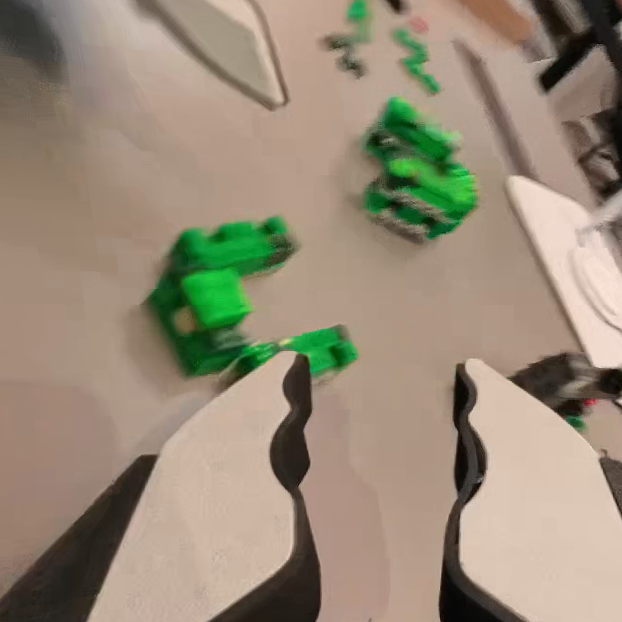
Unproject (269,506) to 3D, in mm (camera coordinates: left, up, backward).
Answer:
(6, -32, -79)

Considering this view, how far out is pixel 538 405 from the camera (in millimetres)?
99

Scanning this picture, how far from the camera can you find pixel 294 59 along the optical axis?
339mm

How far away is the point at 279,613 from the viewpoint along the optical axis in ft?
0.211

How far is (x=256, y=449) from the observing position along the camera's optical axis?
3.63 inches

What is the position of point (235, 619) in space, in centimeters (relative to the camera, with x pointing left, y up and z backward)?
(1.0, -4.0, -6.1)

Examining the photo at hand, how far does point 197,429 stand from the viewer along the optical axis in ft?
0.326

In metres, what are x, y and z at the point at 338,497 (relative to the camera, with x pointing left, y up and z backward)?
(-0.011, -0.072, -0.184)

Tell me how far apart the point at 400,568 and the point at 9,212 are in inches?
7.07

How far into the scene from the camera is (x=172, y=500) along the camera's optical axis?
0.269 ft

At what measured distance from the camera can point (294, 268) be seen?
24.1 centimetres

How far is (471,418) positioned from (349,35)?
0.371 m

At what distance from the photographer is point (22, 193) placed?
188 mm

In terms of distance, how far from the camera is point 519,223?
422 mm
